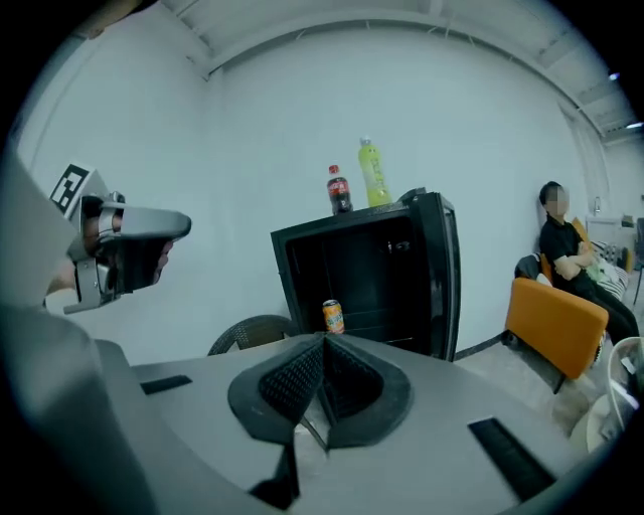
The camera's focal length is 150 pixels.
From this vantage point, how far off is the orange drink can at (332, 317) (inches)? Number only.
19.2

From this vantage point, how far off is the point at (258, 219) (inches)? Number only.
31.6

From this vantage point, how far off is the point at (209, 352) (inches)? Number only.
24.1

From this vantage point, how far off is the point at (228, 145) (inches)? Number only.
29.9

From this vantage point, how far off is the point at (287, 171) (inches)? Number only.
29.1

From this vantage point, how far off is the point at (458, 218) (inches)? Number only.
24.8

